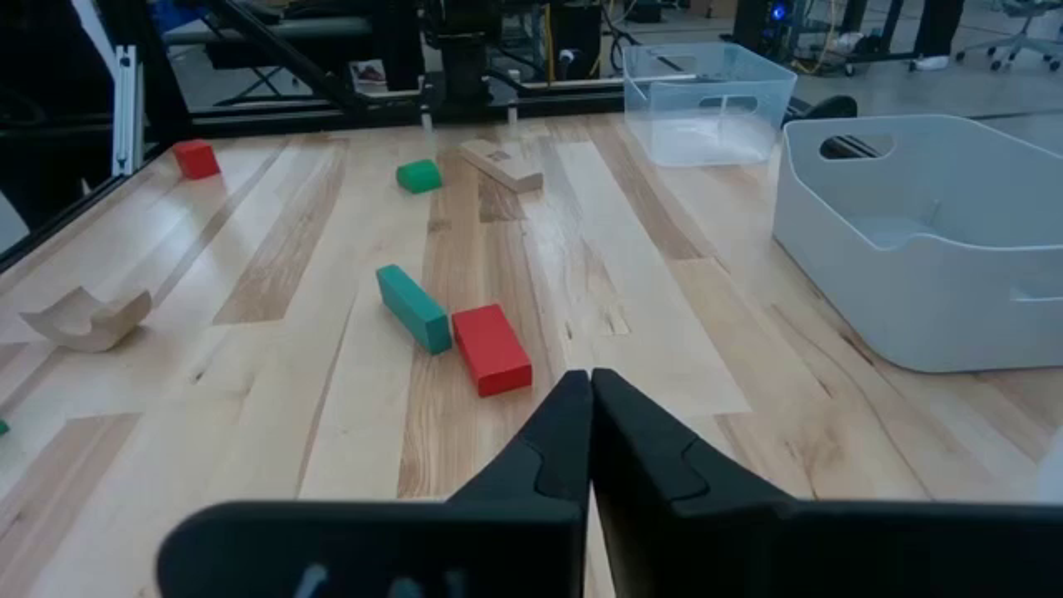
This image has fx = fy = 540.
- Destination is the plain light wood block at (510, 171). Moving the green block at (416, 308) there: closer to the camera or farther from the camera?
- Farther
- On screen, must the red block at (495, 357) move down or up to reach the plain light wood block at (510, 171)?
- Up
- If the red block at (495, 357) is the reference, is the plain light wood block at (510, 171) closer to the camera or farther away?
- Farther
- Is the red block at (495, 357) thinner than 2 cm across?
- No
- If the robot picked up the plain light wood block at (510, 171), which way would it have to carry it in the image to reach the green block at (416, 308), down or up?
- Down
